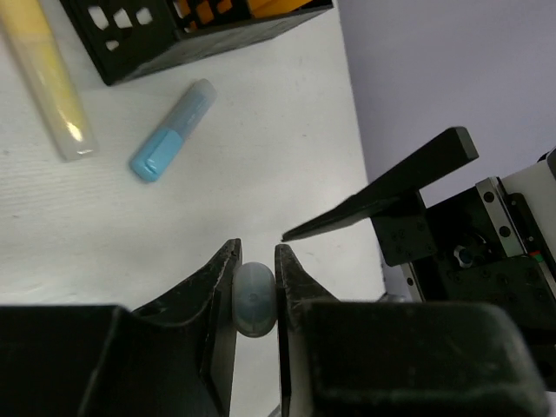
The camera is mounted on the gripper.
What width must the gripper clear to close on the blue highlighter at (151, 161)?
approximately 2.3cm
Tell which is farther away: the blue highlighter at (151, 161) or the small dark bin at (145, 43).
the blue highlighter
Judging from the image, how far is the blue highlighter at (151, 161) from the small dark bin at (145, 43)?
approximately 8.4cm
